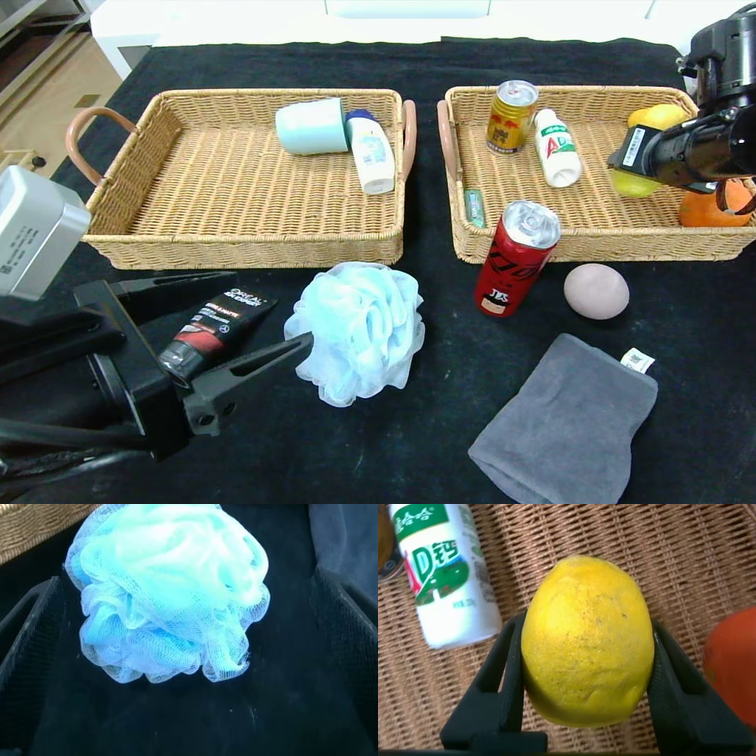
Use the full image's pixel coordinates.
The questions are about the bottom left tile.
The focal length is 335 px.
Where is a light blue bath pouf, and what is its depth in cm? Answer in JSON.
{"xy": [166, 580], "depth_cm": 19.2}
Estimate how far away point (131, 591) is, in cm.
19.5
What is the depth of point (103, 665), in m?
0.227
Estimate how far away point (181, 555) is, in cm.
19.4
